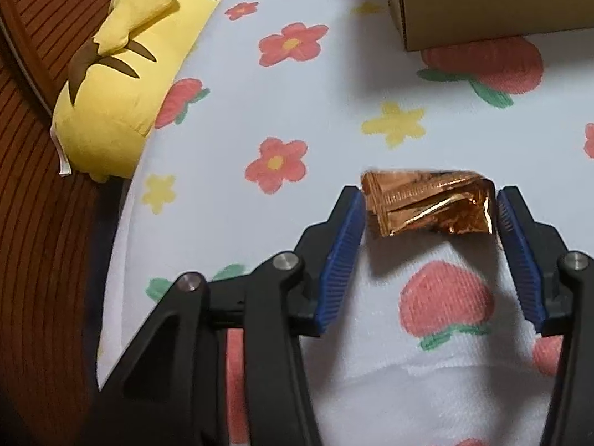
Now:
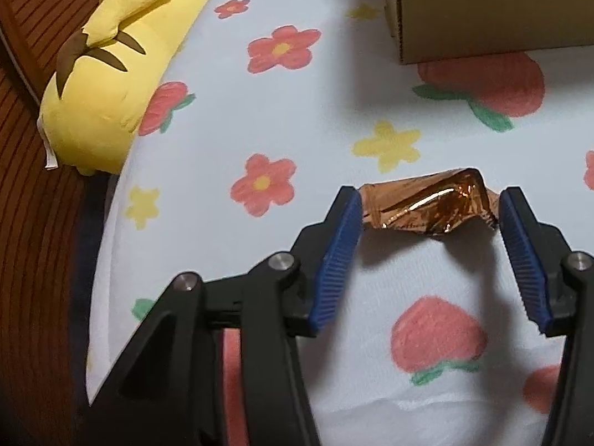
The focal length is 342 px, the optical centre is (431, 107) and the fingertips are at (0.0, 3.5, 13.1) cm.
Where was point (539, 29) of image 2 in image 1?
[536, 15]
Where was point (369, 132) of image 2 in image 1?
[377, 112]
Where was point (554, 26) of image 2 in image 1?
[550, 10]
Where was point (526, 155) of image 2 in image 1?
[527, 129]
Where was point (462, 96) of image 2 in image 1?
[464, 77]
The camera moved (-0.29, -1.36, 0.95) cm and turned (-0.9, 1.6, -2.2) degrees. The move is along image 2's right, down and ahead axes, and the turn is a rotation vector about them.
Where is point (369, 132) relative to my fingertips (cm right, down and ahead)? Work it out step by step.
Same point in image 1: (377, 112)
Lens distortion: small
Corrected for the turn = (377, 112) rotated by (0.9, -1.6, 2.2) degrees = (367, 104)
Disparity in y = 104 - 132 = -28 px
Pixels from centre = 104 - 107 = -3 px
Depth = (focal length * move down - pixels from centre * move ahead) / disparity = (342 * (-1.36) - (-3) * 0.95) / (-28) = (-465.12 - (-2.85)) / (-28) = -462.27 / (-28) = 16.5 cm
Right of the camera = (x - centre x) * depth / focal length = (369 - 431) * 16.5 / 342 = -3.0 cm
Down from the camera = (y - centre y) * depth / focal length = (132 - 107) * 16.5 / 342 = 1.2 cm
From the fingertips = (right, down, depth) - fingertips = (-3.0, 1.2, 16.5) - (0.0, 3.5, 13.1) = (-3.0, -2.3, 3.4) cm
Between the fingers? no
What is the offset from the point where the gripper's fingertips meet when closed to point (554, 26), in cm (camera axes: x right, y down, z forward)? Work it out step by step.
Same point in image 1: (550, 10)
Lens distortion: too large to triangulate
Depth ~ 20.8 cm
Right of the camera ~ 8.0 cm
Down from the camera ~ -5.3 cm
From the fingertips = (right, down, depth) - fingertips = (8.0, -5.3, 20.8) - (0.0, 3.5, 13.1) = (8.0, -8.8, 7.7) cm
Between the fingers? no
